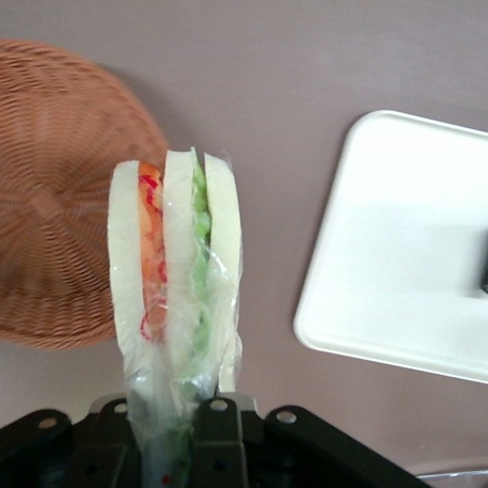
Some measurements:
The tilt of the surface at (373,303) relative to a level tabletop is 1 degree.
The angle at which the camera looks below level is 71 degrees.
